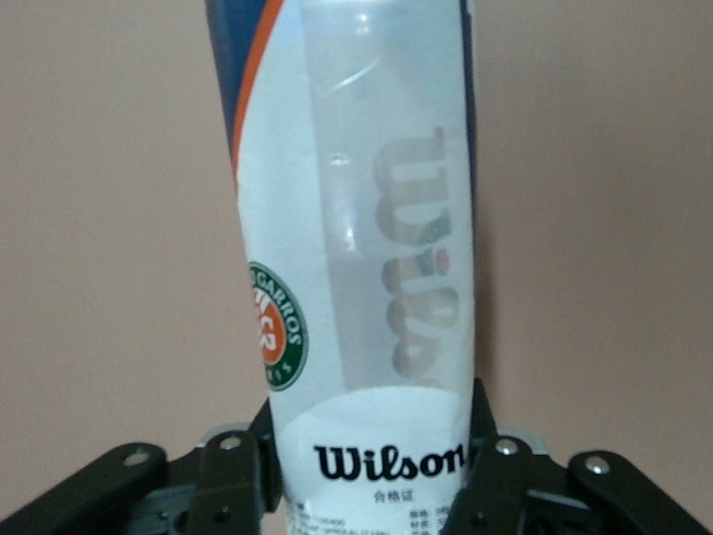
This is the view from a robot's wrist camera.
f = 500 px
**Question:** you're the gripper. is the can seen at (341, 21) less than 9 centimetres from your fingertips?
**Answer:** No

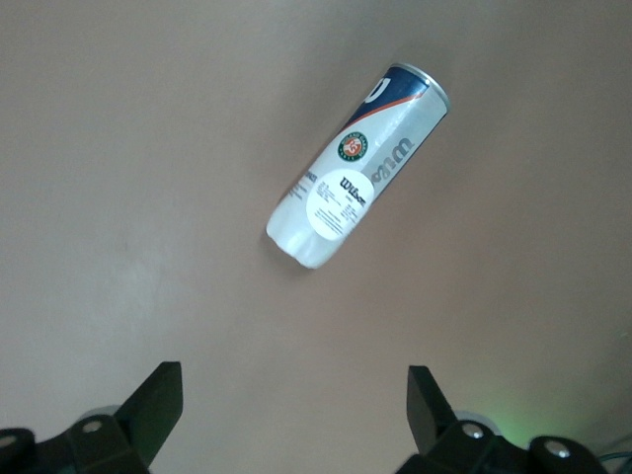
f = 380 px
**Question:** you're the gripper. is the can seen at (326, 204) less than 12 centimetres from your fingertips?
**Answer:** No

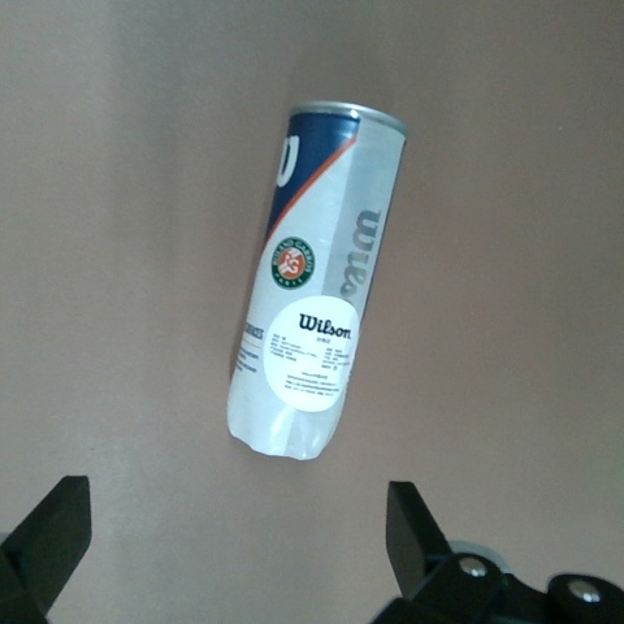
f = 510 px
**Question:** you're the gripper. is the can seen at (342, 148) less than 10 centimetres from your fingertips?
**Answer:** No

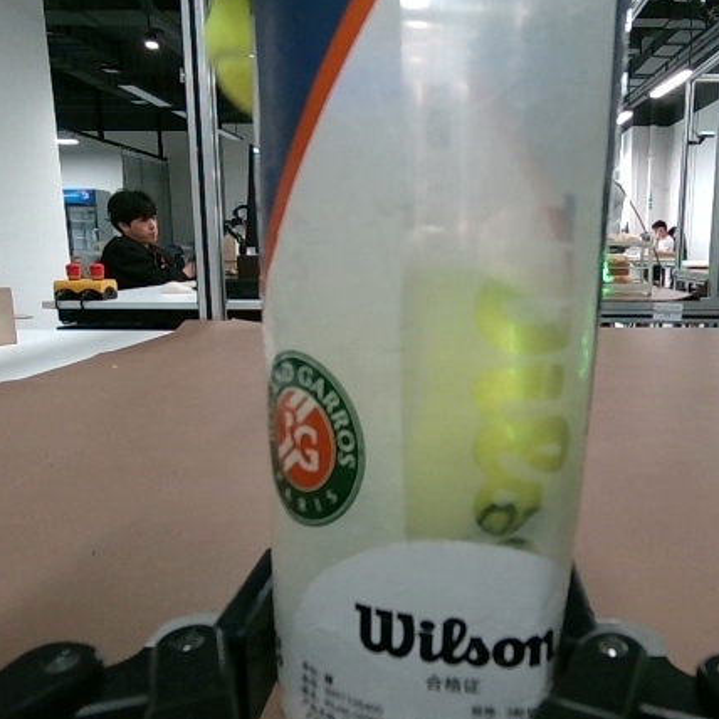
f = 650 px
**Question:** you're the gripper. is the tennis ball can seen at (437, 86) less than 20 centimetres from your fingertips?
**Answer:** Yes

